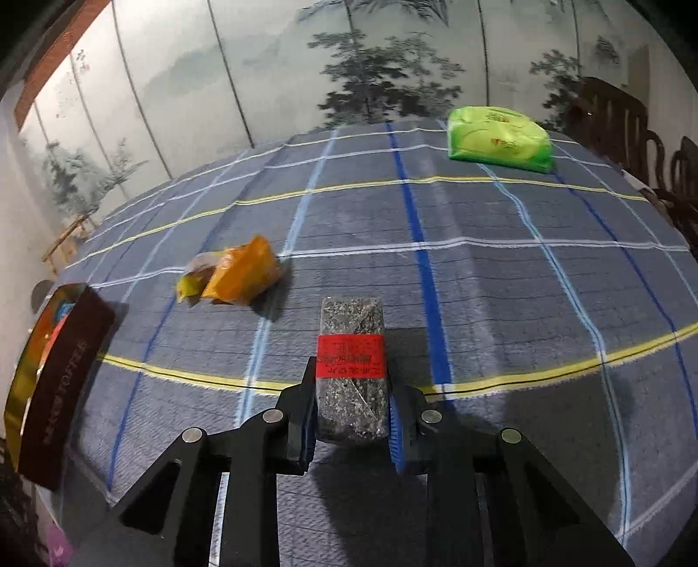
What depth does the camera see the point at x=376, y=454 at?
Around 10.6cm
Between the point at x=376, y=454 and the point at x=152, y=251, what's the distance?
Around 35.2cm
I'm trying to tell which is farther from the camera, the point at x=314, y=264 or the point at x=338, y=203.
The point at x=338, y=203
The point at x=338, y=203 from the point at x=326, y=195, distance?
Around 2.6cm
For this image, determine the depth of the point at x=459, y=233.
Around 19.4cm
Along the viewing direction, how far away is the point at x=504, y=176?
Around 24.9cm
